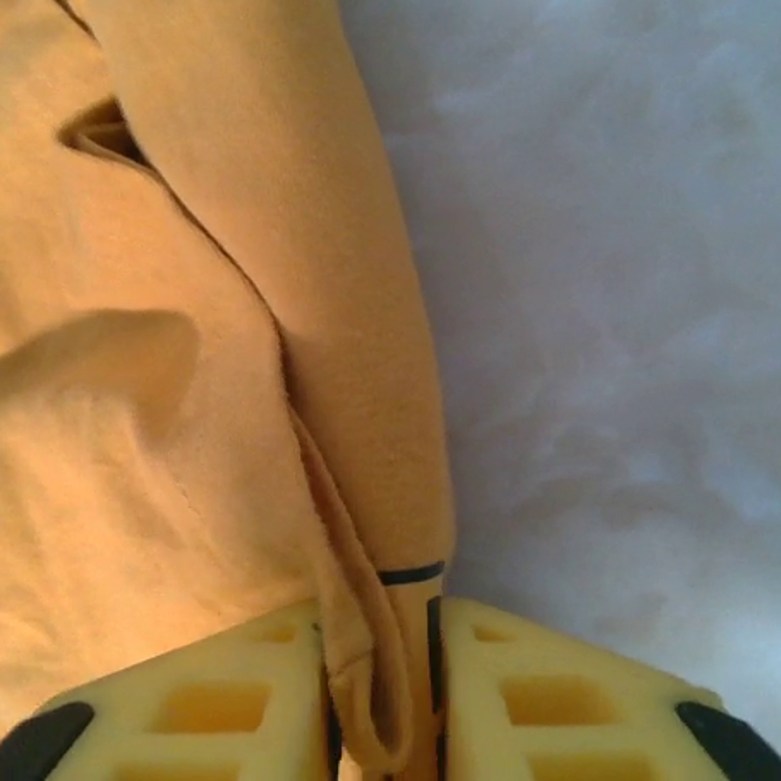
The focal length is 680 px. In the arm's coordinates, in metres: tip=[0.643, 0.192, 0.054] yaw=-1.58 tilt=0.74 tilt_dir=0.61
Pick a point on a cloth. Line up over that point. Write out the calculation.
Cloth: at (133, 339)
Spot straight below the gripper: (387, 631)
Error right in the picture ≈ -0.062 m
Error up in the picture ≈ 0.048 m
Picture right, in the arm's axes = (cos(yaw), sin(yaw)) = (cos(-1.58), sin(-1.58)) = (-0.009, -1.000)
Picture up, in the arm's axes = (-sin(yaw), cos(yaw)) = (1.000, -0.009)
Move = error right * picture right + error up * picture up = -0.062 * (-0.009, -1.000) + 0.048 * (1.000, -0.009) = (0.049, 0.062) m
Goal = tip + move = (0.643, 0.192) + (0.049, 0.062) = (0.692, 0.254) m
Distance to move = sqrt(0.049^2 + 0.062^2) = 0.079 m
Lined up to begin with (within 0.02 m)? 0.079 >= 0.02, so no
